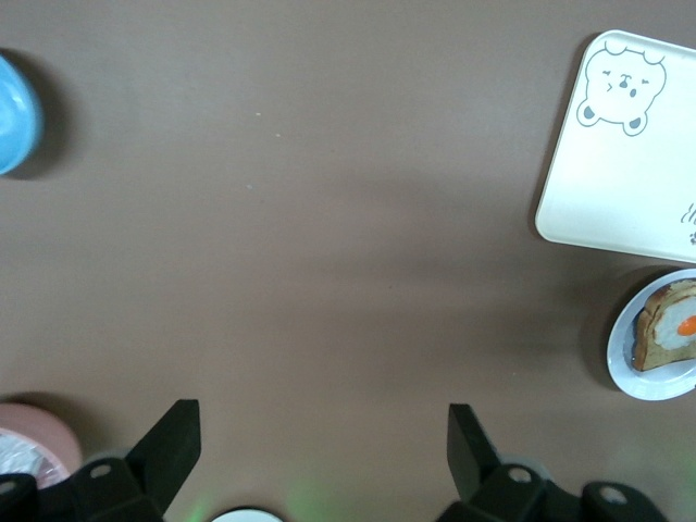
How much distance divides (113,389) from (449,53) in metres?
0.615

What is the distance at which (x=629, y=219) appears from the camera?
1.960 ft

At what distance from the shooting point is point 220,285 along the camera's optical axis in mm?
547

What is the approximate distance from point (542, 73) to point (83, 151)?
558mm

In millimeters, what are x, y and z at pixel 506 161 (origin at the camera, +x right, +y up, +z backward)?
(203, 137, -550)

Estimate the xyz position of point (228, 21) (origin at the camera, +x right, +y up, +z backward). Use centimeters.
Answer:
(-13.5, 26.9, -46.0)

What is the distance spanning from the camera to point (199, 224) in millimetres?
520

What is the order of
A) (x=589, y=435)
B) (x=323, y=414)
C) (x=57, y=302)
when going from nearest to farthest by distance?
(x=57, y=302)
(x=323, y=414)
(x=589, y=435)

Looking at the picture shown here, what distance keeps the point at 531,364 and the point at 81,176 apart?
0.668m

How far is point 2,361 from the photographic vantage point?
53.7 centimetres

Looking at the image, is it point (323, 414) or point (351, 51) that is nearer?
point (351, 51)

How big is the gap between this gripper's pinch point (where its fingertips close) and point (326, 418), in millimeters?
493

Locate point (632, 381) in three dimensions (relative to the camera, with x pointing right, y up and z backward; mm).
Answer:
(436, -179, -648)

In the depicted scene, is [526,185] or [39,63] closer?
[39,63]

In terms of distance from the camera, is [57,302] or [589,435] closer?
[57,302]

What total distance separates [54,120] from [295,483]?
0.590 metres

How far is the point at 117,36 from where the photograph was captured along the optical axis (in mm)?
450

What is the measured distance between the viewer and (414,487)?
2.267 feet

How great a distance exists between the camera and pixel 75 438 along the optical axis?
1.845ft

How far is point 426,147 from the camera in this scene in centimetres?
53.1

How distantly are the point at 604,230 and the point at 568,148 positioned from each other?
0.443 ft

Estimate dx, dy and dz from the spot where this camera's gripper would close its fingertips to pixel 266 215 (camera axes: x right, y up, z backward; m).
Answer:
(-0.096, 0.125, -0.364)

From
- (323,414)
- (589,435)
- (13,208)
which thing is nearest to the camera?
(13,208)

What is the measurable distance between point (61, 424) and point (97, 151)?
1.174ft

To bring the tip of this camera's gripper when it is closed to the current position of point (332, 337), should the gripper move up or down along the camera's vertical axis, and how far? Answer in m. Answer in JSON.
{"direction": "down", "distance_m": 0.038}

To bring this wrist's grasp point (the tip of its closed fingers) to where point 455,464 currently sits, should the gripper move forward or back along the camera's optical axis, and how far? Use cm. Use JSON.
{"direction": "back", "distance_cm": 2.4}

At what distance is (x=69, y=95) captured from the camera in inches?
18.12
